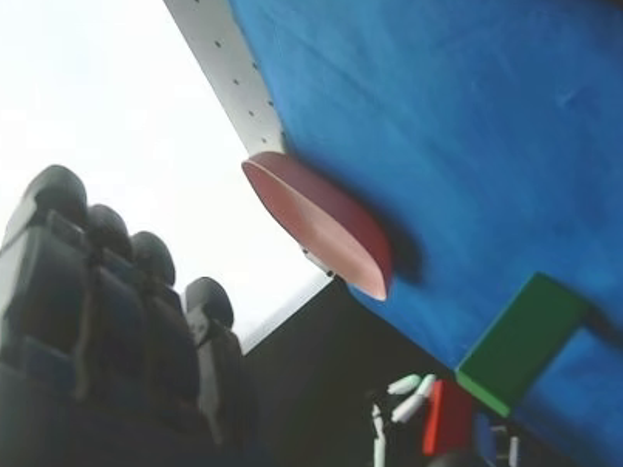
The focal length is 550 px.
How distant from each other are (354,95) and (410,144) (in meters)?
0.028

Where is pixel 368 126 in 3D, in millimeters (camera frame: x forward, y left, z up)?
(229, -23, 42)

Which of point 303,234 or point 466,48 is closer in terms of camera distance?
point 466,48

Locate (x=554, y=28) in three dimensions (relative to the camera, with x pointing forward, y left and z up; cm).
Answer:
(12.4, -5.2, 4.4)

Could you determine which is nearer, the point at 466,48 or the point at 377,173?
the point at 466,48

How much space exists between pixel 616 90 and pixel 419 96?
69 mm

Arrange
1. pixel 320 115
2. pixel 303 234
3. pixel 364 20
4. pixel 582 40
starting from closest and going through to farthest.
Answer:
pixel 582 40 → pixel 364 20 → pixel 320 115 → pixel 303 234

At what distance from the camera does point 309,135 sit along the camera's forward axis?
0.285 meters

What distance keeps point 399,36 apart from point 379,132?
6.2 cm

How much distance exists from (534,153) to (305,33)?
0.091 meters

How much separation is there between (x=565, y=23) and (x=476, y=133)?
0.058 m

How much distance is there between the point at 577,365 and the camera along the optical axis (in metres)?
0.280

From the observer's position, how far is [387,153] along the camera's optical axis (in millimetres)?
238

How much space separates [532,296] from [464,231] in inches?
1.68

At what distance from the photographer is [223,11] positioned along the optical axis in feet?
0.771

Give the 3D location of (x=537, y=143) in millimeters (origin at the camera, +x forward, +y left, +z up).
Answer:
(159, -64, 25)

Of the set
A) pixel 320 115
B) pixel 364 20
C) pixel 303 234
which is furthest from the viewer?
pixel 303 234

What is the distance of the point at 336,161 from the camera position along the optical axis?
0.289 meters

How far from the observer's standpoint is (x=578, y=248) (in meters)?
0.187

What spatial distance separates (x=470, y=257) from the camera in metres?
0.265

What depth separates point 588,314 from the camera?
217mm

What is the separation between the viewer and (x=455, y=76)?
0.533 ft

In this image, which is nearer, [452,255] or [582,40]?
[582,40]
